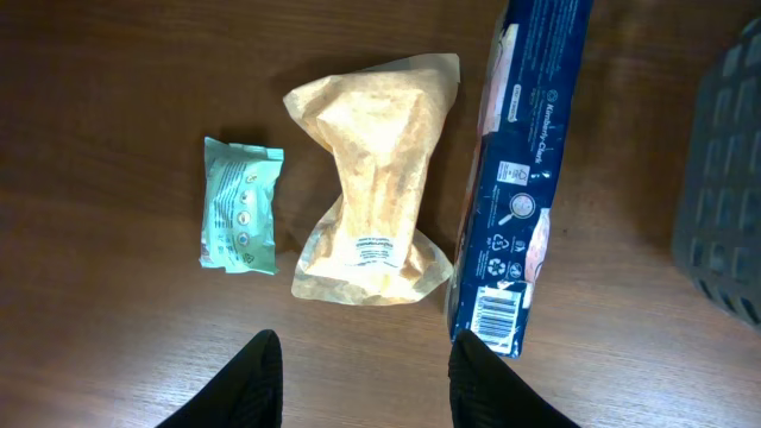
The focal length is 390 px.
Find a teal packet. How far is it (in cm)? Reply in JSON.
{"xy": [244, 165], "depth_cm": 32.2}
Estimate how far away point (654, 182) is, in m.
0.325
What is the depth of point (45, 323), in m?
0.399
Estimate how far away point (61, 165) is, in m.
0.385
